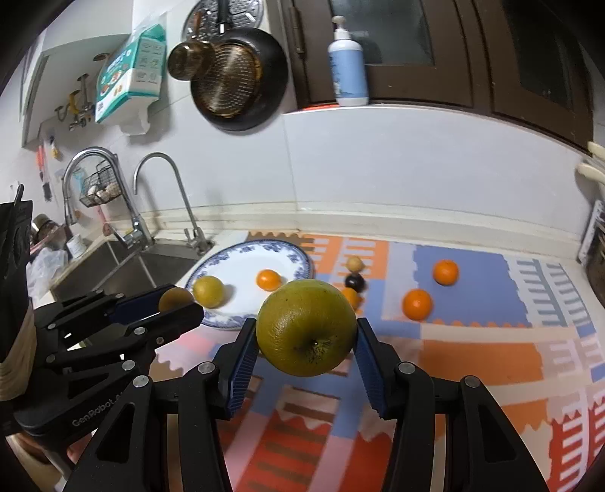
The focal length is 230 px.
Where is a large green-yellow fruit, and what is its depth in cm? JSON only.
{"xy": [305, 323], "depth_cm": 9.3}
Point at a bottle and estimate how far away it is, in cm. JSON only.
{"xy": [345, 70], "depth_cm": 29.6}
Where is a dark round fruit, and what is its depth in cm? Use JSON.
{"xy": [354, 281], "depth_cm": 31.6}
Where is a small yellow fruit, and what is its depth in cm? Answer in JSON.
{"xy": [208, 289], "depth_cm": 31.3}
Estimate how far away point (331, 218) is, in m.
0.46
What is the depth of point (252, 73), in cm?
29.5
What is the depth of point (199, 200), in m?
0.56
